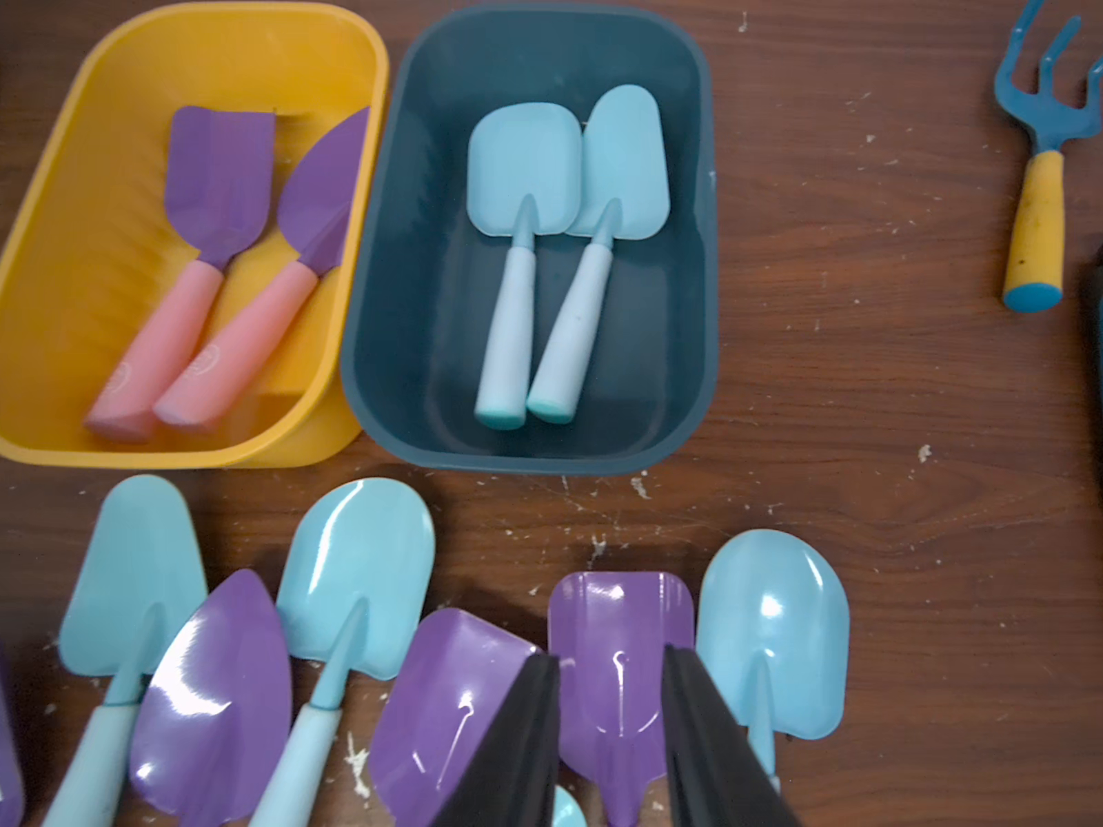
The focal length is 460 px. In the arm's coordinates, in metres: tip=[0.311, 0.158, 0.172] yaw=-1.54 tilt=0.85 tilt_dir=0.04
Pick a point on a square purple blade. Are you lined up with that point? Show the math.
Square purple blade: pixel (617, 623)
Going straight down, the gripper lands at: (603, 645)
Error right in the image ≈ 0.007 m
Error up in the image ≈ 0.010 m
Image right, in the arm's axes = (cos(yaw), sin(yaw)) = (cos(-1.54), sin(-1.54)) = (0.031, -1.000)
Image up, in the arm's axes = (-sin(yaw), cos(yaw)) = (1.000, 0.031)
Move = error right × image right + error up × image up = 0.007 × (0.031, -1.000) + 0.010 × (1.000, 0.031) = (0.010, -0.007) m
Target = tip + move = (0.311, 0.158) + (0.010, -0.007) = (0.321, 0.151) m
Distance to move = √(0.010² + (-0.007)²) = 0.012 m
Lined up (within 0.02 m)? 0.012 < 0.02, so yes
